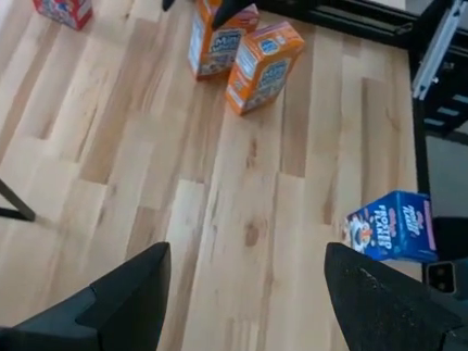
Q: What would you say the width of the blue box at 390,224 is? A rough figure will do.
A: 7 cm
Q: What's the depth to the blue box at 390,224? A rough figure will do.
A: 39 cm
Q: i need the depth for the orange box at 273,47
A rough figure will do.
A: 43 cm
